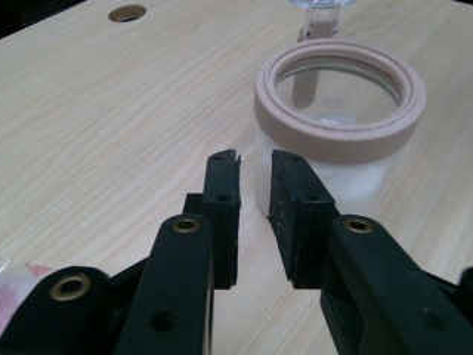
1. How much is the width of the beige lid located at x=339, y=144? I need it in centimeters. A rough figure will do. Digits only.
7
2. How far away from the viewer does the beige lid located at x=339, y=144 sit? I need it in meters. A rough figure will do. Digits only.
0.13
